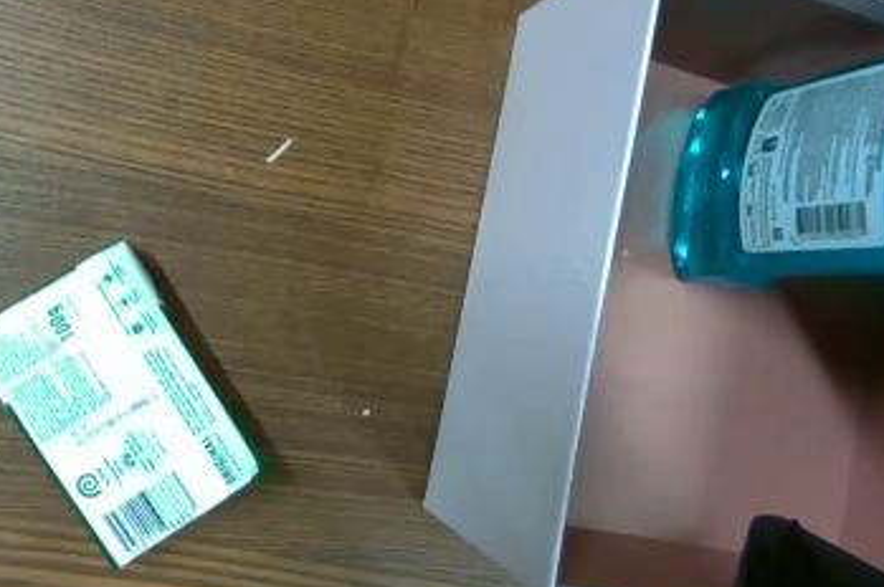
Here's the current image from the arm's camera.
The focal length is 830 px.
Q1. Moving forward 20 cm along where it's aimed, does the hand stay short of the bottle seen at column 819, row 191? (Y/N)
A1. N

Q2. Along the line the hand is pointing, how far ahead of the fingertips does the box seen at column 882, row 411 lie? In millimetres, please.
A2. 207 mm

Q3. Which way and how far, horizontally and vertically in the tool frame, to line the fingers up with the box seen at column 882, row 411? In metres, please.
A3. right 0.223 m and down 0.132 m

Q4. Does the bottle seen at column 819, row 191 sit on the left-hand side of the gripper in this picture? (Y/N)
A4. N

